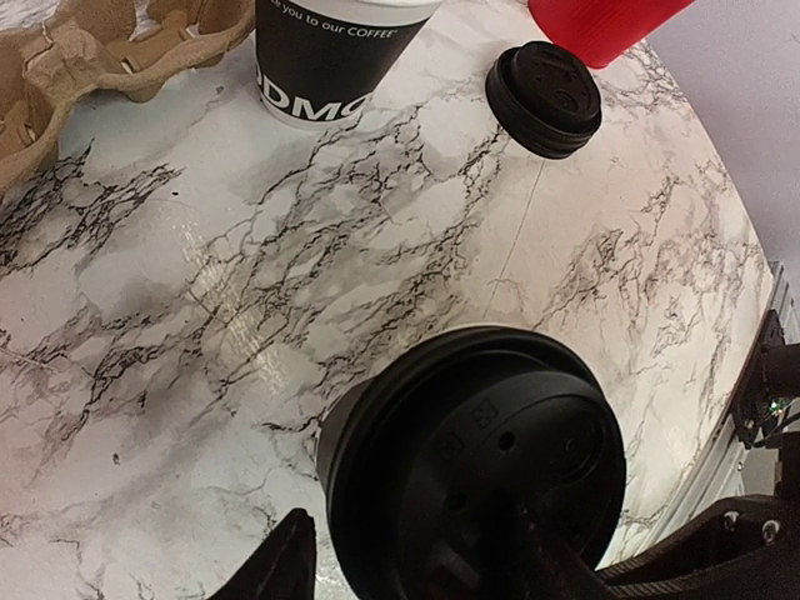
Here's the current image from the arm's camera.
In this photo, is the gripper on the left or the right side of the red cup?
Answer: left
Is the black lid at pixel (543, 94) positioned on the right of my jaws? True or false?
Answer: true
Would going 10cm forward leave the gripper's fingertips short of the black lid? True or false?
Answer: true
